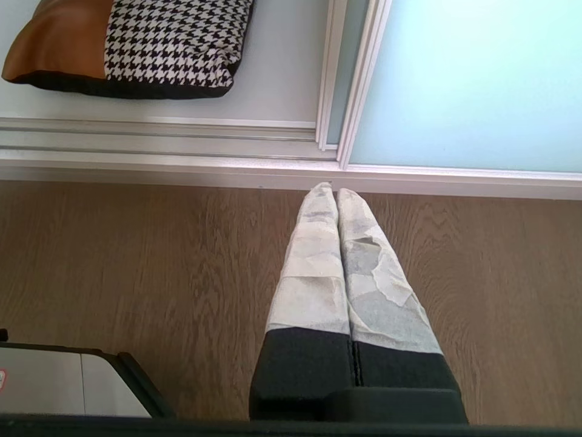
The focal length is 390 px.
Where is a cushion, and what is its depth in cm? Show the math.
Location: (127, 49)
Opposite edges: (10, 49), (242, 49)
Span in the image = 242 − 10 = 232 px
True span ≈ 40.0 cm
Distance = focal length × true span ÷ span in the image = 390 × 40.0 ÷ 232 = 67.2 cm
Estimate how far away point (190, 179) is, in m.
0.778
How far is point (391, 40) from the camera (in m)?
0.456
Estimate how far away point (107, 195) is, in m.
0.781
